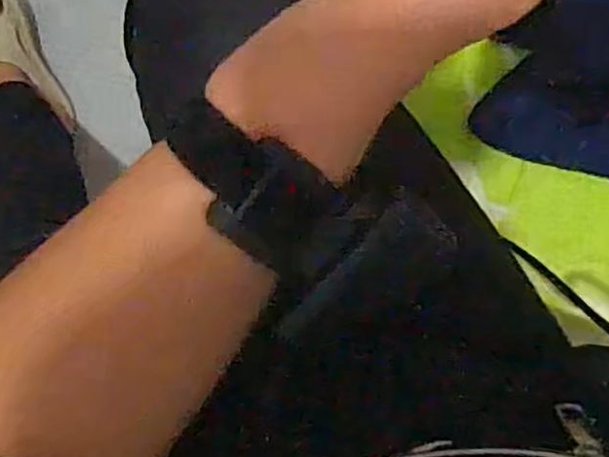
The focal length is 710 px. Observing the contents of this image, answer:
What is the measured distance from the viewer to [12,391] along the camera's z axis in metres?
0.22

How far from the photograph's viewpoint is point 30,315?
224 millimetres

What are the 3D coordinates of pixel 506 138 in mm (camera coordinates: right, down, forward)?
(133, -60, 485)

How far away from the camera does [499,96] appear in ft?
1.57

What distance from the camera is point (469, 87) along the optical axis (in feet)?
1.56

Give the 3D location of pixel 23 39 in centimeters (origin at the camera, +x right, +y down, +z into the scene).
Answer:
(-39.0, -26.3, 95.5)

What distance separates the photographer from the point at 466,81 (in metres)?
0.47

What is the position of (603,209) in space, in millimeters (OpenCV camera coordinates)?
(190, -13, 475)

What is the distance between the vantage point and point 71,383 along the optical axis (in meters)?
0.22

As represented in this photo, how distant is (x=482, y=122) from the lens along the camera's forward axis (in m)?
0.48

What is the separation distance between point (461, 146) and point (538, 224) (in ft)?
0.23

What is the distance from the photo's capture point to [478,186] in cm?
47.9

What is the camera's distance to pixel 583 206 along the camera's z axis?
474 millimetres
